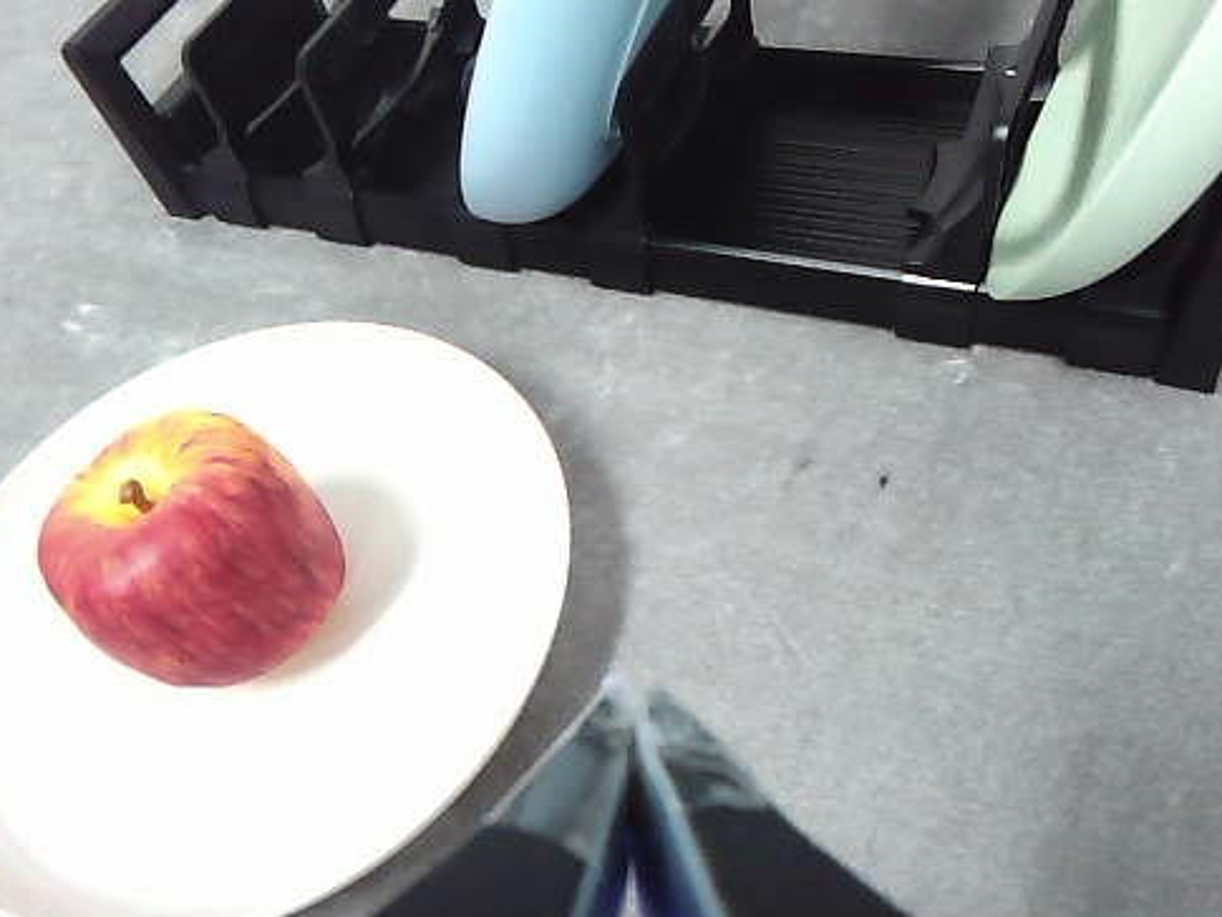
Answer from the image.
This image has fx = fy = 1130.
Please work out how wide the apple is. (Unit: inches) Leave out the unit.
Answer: 2.9
